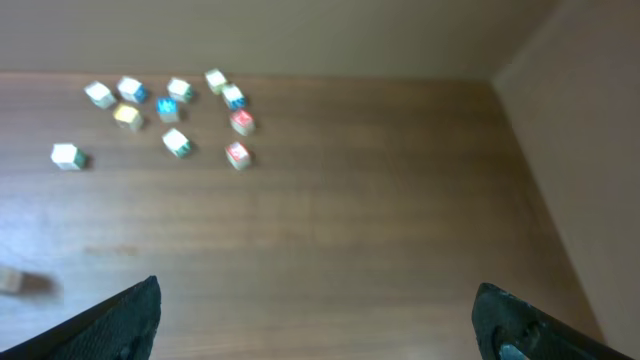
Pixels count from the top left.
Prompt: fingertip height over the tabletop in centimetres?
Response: About 44.9cm.

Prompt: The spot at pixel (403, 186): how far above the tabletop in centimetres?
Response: About 0.0cm.

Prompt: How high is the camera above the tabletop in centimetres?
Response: About 54.8cm.

